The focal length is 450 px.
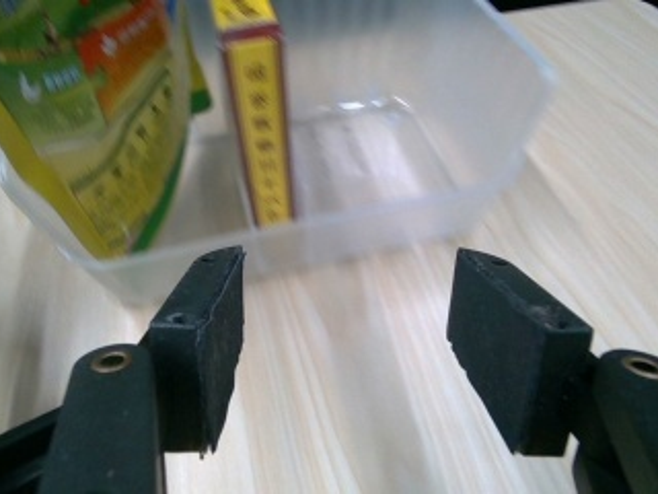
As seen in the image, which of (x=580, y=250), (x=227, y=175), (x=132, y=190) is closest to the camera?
(x=132, y=190)

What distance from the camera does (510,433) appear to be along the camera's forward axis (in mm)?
82

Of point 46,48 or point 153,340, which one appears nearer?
point 153,340

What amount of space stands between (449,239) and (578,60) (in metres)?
0.225

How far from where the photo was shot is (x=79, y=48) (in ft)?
0.480

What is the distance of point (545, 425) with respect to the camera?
0.078 meters

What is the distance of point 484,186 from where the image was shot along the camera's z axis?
0.224 meters

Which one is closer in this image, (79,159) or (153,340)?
(153,340)

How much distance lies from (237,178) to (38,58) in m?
0.164

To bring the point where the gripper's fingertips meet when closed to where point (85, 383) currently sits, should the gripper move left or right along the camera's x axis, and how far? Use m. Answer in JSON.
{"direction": "left", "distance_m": 0.036}

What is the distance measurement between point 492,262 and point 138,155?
0.159m

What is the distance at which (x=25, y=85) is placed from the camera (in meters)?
0.125

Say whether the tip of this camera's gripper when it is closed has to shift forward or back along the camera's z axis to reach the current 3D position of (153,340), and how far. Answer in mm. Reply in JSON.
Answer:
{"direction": "back", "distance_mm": 44}

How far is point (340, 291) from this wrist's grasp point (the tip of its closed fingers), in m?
0.131

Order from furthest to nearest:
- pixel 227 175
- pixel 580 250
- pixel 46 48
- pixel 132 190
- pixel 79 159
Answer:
pixel 227 175 → pixel 580 250 → pixel 132 190 → pixel 79 159 → pixel 46 48

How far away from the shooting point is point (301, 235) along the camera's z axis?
0.213m

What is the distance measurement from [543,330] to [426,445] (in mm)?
146

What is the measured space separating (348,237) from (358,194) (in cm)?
6.0

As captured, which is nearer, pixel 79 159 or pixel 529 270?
pixel 79 159

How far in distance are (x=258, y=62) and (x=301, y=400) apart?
0.482 ft

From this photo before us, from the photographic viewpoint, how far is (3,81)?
0.386 feet

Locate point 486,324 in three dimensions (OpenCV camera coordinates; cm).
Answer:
(3.1, 1.5, 9.1)

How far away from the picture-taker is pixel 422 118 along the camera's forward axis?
0.318m

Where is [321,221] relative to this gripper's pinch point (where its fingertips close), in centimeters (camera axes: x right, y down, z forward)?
(-0.6, -1.8, 9.6)

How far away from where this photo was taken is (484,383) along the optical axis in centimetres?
9.2

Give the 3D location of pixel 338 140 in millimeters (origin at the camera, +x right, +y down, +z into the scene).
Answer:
(6, -73, 310)

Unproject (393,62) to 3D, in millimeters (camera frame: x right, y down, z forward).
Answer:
(45, -128, 313)
